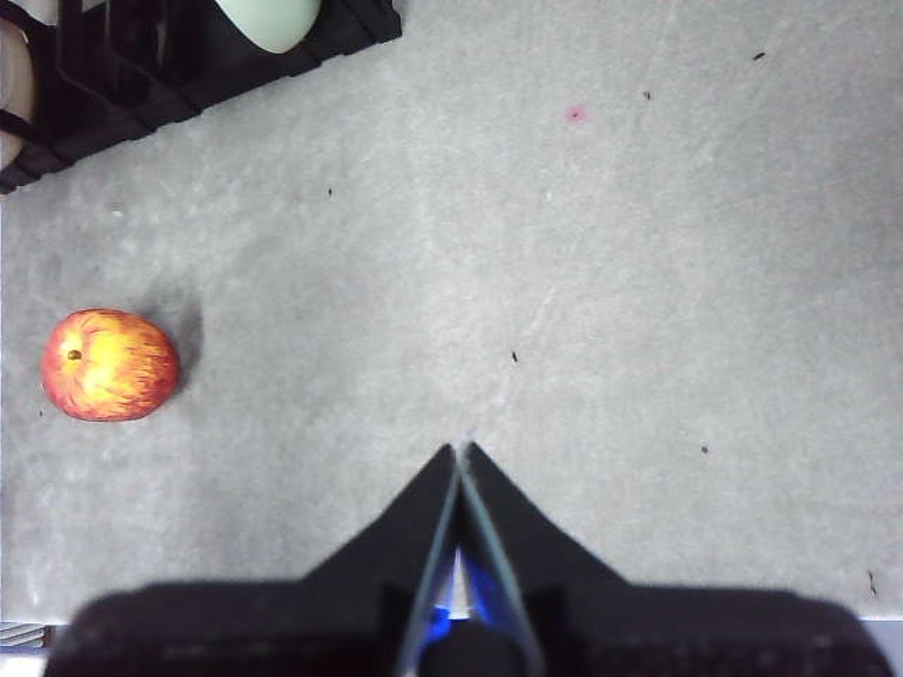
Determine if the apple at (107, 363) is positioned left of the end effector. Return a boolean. True
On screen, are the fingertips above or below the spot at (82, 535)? Above
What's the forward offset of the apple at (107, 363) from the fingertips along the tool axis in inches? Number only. 9.3
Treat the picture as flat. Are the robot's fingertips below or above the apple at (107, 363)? Below
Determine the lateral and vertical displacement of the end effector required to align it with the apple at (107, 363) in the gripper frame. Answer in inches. left by 8.3 / down by 3.2
